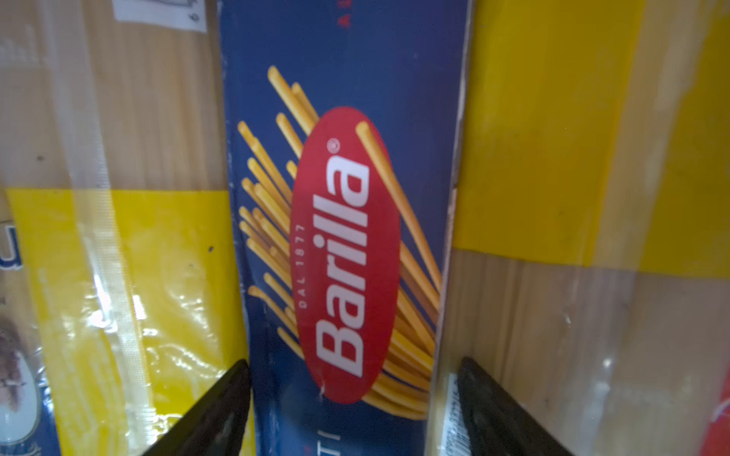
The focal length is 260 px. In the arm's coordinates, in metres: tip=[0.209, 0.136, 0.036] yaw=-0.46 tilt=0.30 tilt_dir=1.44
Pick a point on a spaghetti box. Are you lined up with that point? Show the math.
Spaghetti box: pixel (347, 79)
Going straight down, the gripper lands at: (347, 373)
Gap right in the picture ≈ 0.002 m
Gap up in the picture ≈ 0.089 m
Picture right, in the arm's axes = (cos(yaw), sin(yaw)) = (cos(-0.46), sin(-0.46)) = (0.896, -0.444)
Picture up, in the arm's axes = (-sin(yaw), cos(yaw)) = (0.444, 0.896)
Move = gap right × picture right + gap up × picture up = 0.002 × (0.896, -0.444) + 0.089 × (0.444, 0.896) = (0.041, 0.079) m
Target = tip + move = (0.209, 0.136) + (0.041, 0.079) = (0.250, 0.215) m
Distance to move = √(0.041² + 0.079²) = 0.089 m
Lined up (within 0.02 m)? 0.089 ≥ 0.02, so no
